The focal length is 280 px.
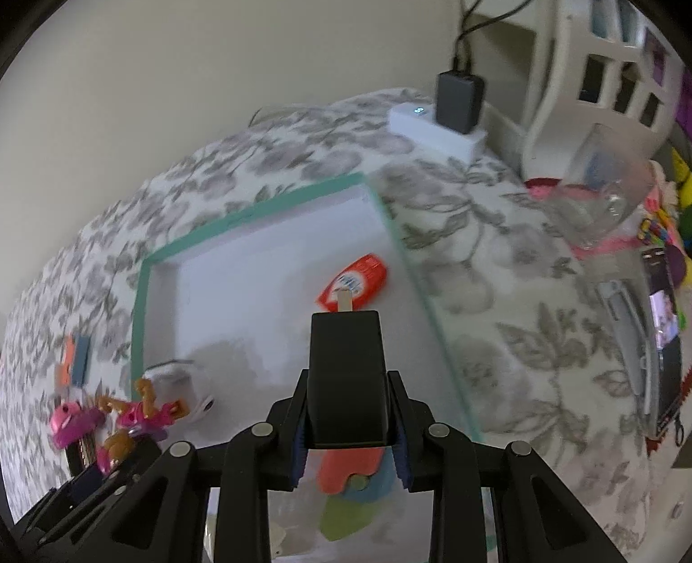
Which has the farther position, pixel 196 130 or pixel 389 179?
pixel 196 130

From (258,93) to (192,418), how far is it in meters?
0.46

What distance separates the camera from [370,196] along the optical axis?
23.2cm

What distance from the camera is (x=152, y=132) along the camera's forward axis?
33.9 cm

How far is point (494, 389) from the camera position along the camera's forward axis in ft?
0.52

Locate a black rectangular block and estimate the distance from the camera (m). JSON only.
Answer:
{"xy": [348, 379], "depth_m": 0.090}

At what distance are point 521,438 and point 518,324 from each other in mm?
84

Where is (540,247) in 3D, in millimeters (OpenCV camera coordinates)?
(176, -34, 206)

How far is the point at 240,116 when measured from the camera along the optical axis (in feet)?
1.26

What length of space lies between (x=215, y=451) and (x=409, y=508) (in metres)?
0.14

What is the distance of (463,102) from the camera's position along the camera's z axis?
0.22 m

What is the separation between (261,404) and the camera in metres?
0.17

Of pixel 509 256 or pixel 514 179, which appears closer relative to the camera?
pixel 509 256

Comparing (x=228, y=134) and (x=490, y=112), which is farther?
(x=228, y=134)

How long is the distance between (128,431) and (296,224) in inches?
8.39

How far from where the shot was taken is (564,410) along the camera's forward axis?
0.451 ft

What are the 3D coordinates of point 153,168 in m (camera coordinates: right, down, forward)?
(-0.349, -0.215, 0.385)

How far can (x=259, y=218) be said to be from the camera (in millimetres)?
242
